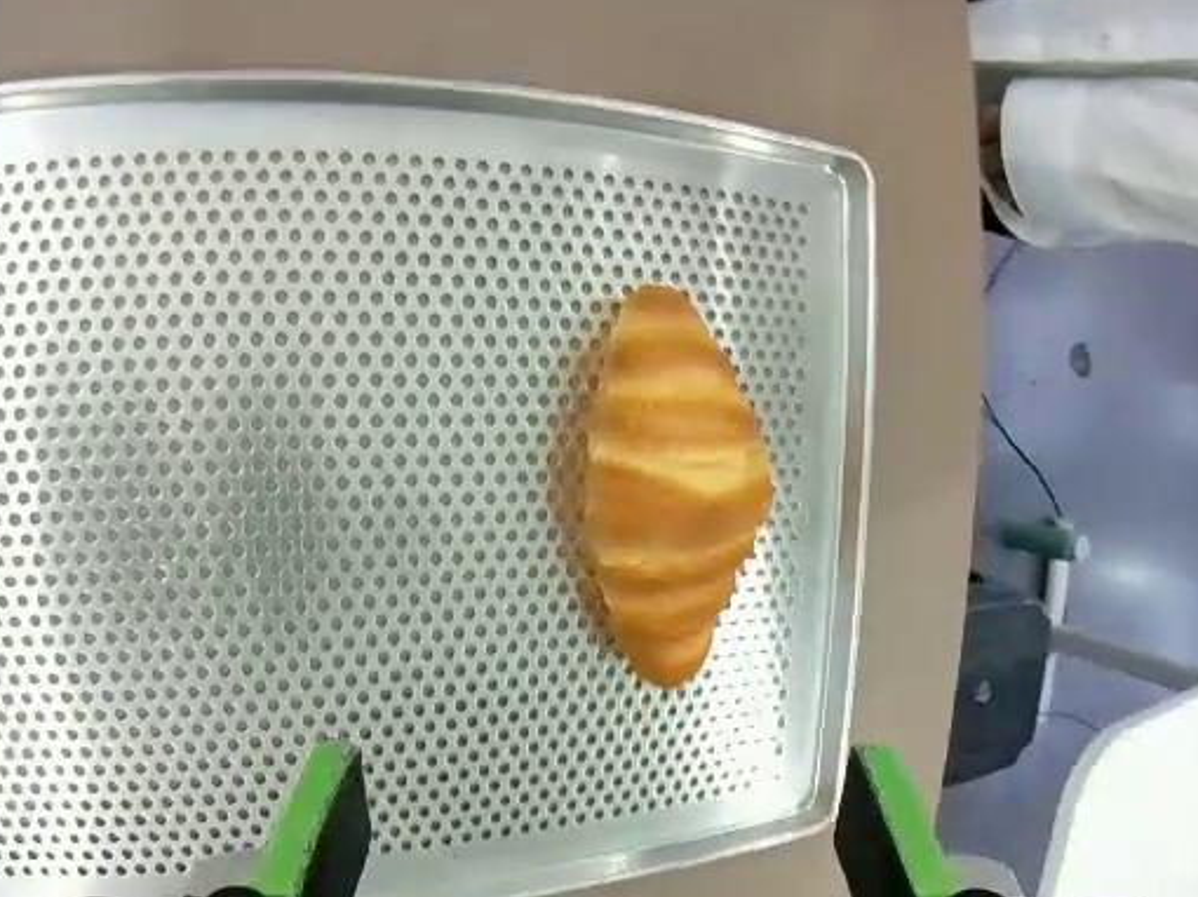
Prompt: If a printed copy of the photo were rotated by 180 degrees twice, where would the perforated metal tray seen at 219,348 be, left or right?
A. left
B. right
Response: A. left

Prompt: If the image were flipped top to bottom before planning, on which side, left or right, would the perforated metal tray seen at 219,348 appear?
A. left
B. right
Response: A. left

